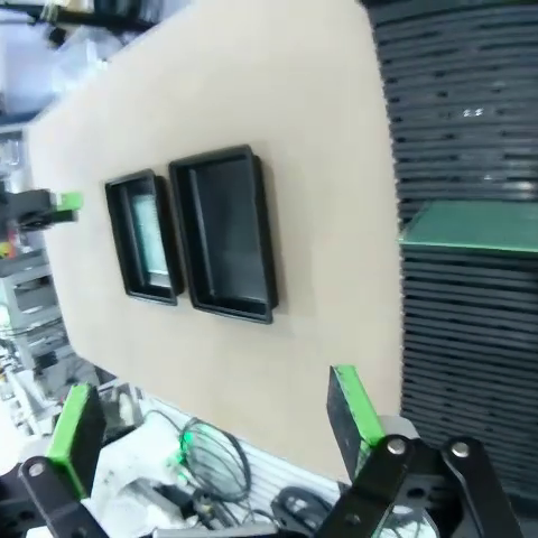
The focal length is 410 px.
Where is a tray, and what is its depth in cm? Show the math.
Pixel: (219, 195)
Edge pixels: (212, 153), (240, 318)
Apparent span = sqrt((240 - 212)^2 + (318 - 153)^2) = 167 px
Actual span: about 18.9 cm
Distance = focal length * actual span / apparent span = 410 * 18.9 / 167 = 46.4 cm
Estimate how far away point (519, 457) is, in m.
0.266
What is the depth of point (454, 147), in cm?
25.6
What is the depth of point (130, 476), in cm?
90.6
